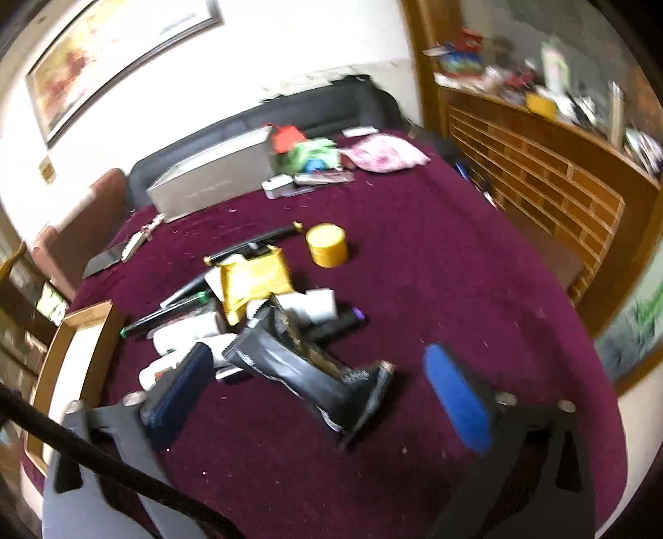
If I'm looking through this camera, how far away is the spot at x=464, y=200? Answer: 311 millimetres.
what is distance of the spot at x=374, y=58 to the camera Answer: 1169 millimetres.
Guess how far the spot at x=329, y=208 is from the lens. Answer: 374 millimetres.
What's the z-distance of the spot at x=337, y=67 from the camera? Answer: 1210 millimetres.
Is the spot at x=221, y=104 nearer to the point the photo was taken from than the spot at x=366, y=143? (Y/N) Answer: N.
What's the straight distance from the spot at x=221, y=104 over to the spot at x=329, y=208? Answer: 1477 millimetres.
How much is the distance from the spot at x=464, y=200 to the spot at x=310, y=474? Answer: 368 millimetres.
